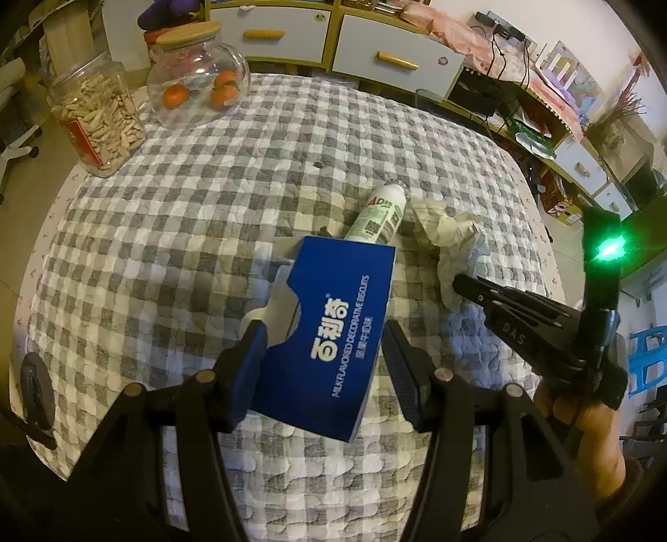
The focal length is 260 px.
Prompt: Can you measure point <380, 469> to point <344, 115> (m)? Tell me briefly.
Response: In the real scene, point <380, 469> and point <344, 115> are separated by 0.397 m, point to point.

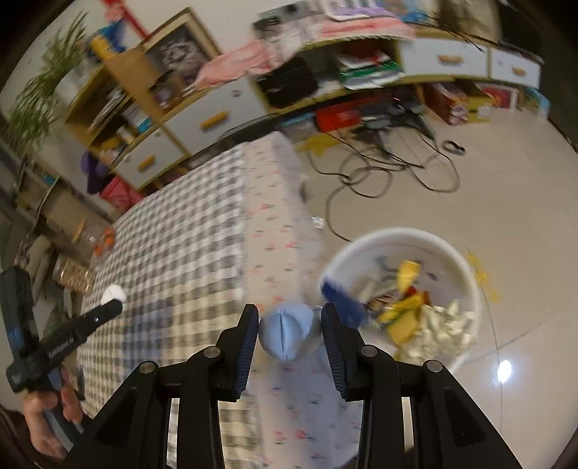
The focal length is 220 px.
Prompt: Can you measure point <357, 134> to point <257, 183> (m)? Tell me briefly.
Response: In the real scene, point <357, 134> and point <257, 183> are separated by 0.629 m, point to point.

